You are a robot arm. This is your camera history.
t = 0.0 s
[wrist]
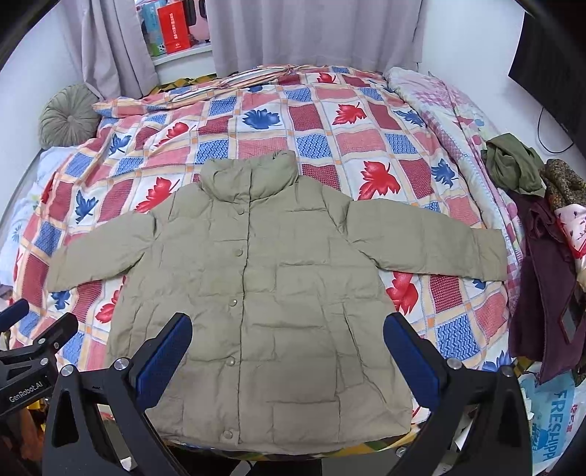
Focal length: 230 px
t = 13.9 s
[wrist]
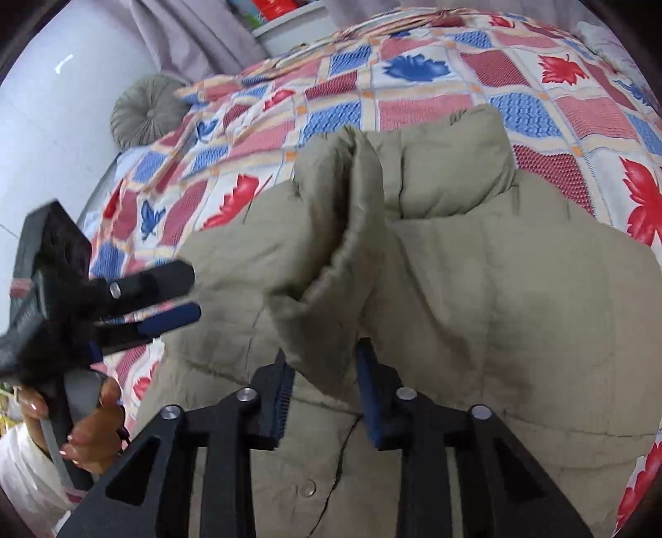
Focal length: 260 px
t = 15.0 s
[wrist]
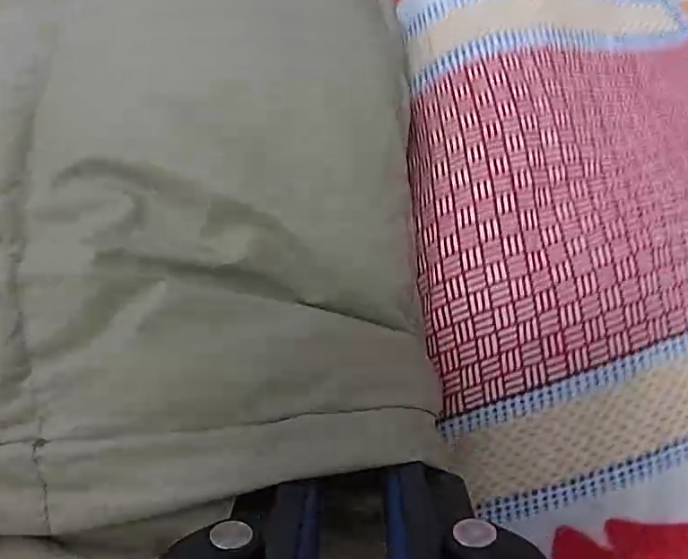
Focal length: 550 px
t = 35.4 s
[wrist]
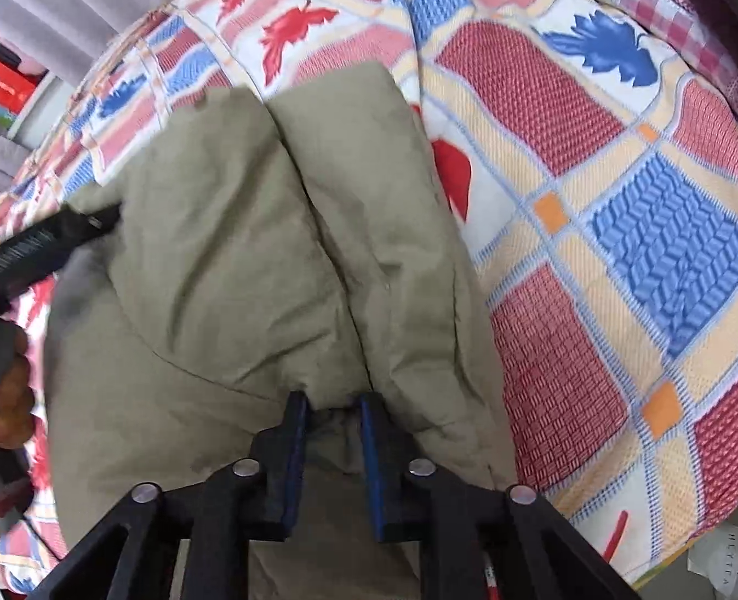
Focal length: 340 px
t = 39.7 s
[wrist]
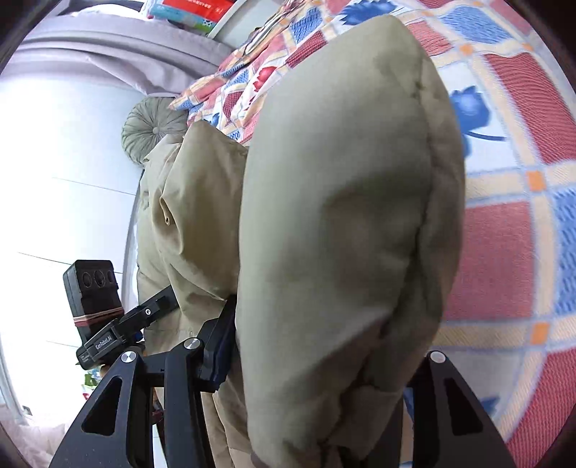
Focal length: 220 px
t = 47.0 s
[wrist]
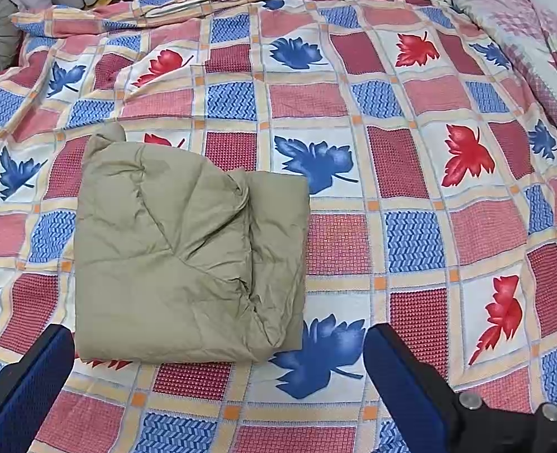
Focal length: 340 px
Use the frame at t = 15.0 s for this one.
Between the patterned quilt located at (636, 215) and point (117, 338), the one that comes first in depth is point (117, 338).
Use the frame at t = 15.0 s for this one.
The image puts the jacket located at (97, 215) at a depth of 11.5 centimeters.
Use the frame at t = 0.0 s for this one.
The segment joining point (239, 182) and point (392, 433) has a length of 58.3 centimeters.
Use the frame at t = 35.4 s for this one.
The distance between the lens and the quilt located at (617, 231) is 14.1 centimeters.
